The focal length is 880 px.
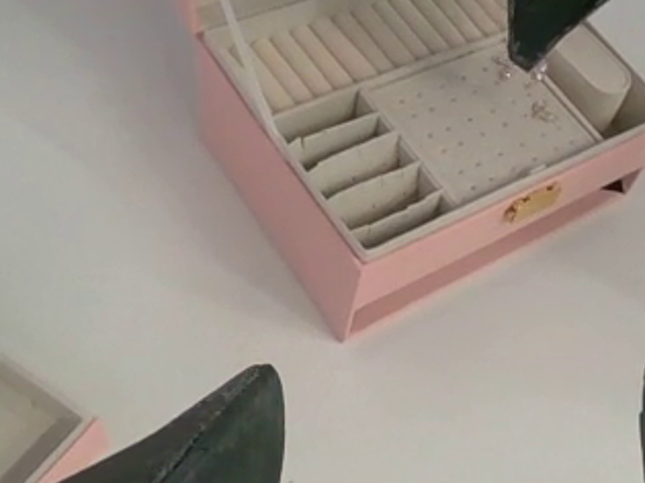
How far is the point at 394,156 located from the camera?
0.48 metres

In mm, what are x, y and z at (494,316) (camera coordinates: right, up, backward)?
(103, -45, -515)

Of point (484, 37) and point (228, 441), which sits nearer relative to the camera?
point (228, 441)

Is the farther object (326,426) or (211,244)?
(211,244)

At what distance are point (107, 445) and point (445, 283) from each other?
0.674ft

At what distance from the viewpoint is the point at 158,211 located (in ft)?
1.75

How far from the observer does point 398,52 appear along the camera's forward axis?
52.9 centimetres

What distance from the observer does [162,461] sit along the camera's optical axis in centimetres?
10.3

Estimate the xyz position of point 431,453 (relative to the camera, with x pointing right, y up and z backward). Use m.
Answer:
(0.059, -0.114, -0.466)

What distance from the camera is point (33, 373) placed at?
47.1cm

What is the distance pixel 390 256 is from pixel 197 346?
121 millimetres

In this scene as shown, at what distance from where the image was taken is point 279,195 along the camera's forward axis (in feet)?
1.60

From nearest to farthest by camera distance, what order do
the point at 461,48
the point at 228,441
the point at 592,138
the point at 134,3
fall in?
the point at 228,441, the point at 592,138, the point at 461,48, the point at 134,3

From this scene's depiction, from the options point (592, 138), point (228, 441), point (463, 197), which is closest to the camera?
point (228, 441)

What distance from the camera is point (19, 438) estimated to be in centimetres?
44.7

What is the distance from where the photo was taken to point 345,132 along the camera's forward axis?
1.586 feet

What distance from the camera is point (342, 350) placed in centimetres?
49.4

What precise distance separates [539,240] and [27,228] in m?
0.30

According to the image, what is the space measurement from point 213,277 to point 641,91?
0.28 m

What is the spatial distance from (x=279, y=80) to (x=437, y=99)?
8.9cm

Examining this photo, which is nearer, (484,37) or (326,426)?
(326,426)

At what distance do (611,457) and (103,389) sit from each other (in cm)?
27.5

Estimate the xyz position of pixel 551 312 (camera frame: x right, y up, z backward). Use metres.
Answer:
(0.140, -0.043, -0.522)
